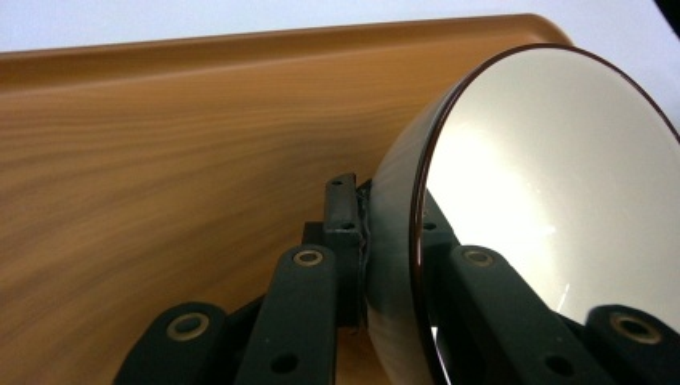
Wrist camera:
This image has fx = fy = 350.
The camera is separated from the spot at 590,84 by 13.1 cm.
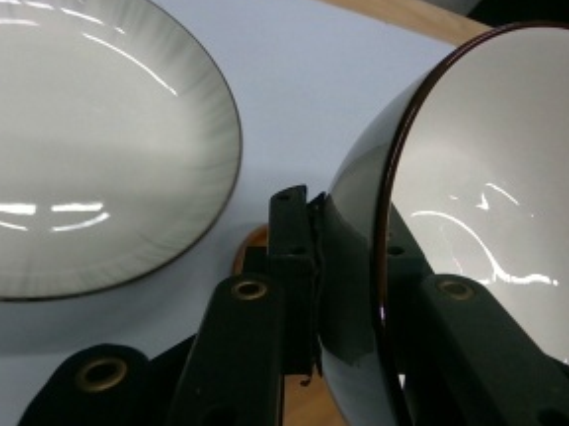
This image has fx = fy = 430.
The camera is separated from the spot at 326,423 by 20.8 cm.
